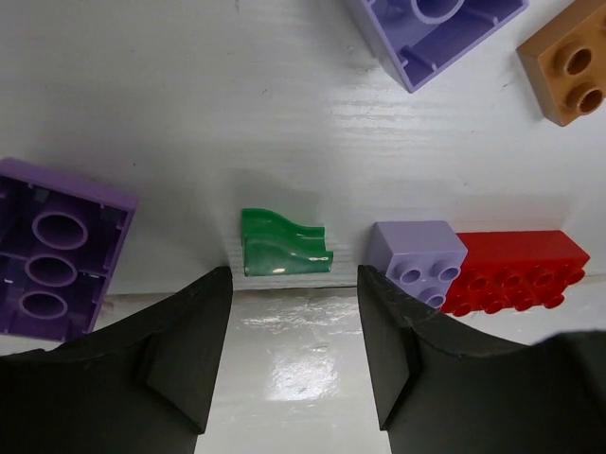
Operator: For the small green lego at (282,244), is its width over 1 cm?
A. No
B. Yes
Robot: B
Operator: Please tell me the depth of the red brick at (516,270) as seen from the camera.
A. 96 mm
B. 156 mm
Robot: B
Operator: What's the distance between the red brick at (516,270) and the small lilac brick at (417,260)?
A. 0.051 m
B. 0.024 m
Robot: A
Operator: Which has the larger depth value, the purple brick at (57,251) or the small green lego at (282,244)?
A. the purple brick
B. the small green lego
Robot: B
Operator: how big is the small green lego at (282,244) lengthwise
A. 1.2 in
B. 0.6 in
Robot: A
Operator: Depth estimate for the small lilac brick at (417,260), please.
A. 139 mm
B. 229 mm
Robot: A
